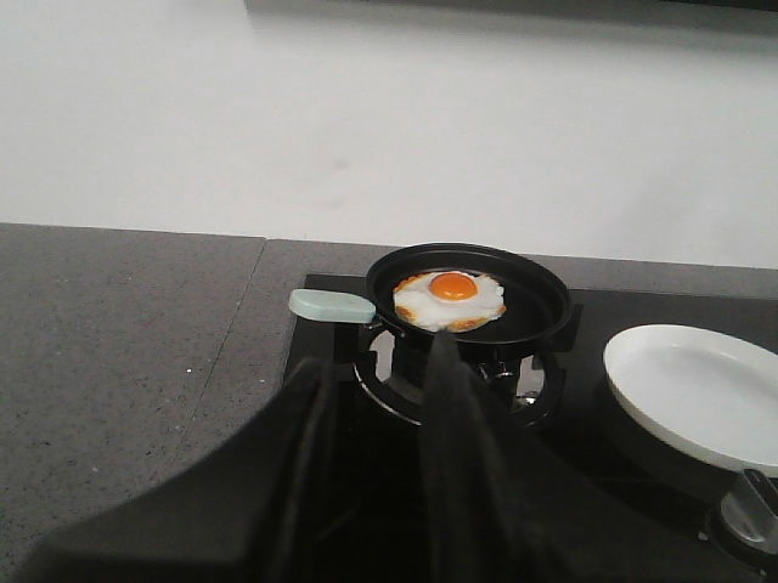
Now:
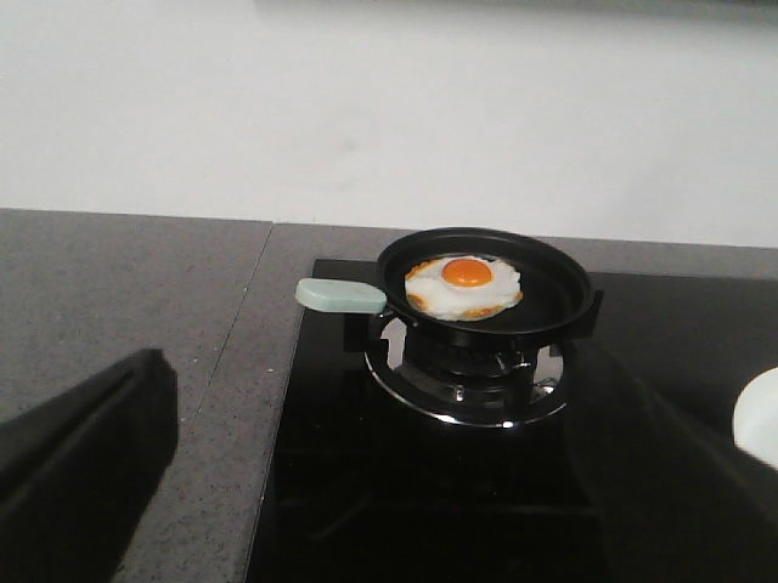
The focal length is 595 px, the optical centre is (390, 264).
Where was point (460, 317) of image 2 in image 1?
[446, 329]
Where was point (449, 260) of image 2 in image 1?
[436, 274]
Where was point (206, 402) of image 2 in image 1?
[199, 411]
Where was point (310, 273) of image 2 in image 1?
[302, 287]
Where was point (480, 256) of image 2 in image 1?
[466, 271]
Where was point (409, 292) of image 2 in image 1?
[397, 304]
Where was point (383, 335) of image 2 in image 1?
[372, 347]
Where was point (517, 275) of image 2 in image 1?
[501, 289]
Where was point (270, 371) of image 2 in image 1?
[262, 381]
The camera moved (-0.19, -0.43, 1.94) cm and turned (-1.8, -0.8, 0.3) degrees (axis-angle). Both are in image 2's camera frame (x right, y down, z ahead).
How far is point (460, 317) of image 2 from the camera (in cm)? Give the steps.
In image 1: (446, 329)
Lens distortion: small
Corrected for the turn = (446, 329) rotated by (1.8, 0.8, -0.3) degrees = (455, 310)
Parallax in y = 310 - 317 = -7 px, too small to triangulate
Depth ~ 44.0 cm
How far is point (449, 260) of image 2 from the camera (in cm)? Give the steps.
In image 1: (436, 274)
Lens distortion: small
Corrected for the turn = (436, 274) rotated by (1.8, 0.8, -0.3) degrees = (444, 255)
Parallax in x = 444 - 449 = -5 px, too small to triangulate
Depth ~ 51.4 cm
